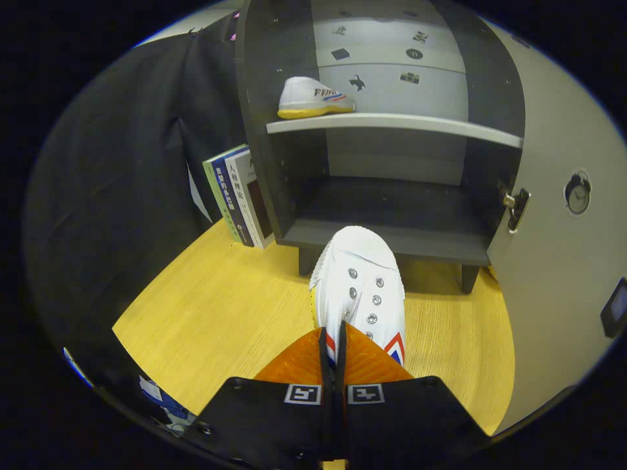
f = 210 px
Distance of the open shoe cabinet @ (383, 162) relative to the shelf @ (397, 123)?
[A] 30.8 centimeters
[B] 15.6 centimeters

[A] 30.8 centimeters

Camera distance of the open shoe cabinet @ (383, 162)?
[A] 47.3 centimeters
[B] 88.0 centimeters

[A] 47.3 centimeters

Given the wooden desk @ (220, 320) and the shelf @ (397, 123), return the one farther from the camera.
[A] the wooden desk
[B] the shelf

[A] the wooden desk

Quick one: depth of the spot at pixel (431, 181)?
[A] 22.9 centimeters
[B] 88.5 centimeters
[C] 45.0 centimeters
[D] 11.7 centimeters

[C] 45.0 centimeters

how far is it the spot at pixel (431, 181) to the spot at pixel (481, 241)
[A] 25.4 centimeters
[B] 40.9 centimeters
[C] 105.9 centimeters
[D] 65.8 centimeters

[A] 25.4 centimeters

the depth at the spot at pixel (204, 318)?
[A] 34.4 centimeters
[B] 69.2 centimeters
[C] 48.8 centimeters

[A] 34.4 centimeters

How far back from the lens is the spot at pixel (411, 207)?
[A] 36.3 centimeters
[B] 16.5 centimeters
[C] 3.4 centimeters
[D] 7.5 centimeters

[A] 36.3 centimeters

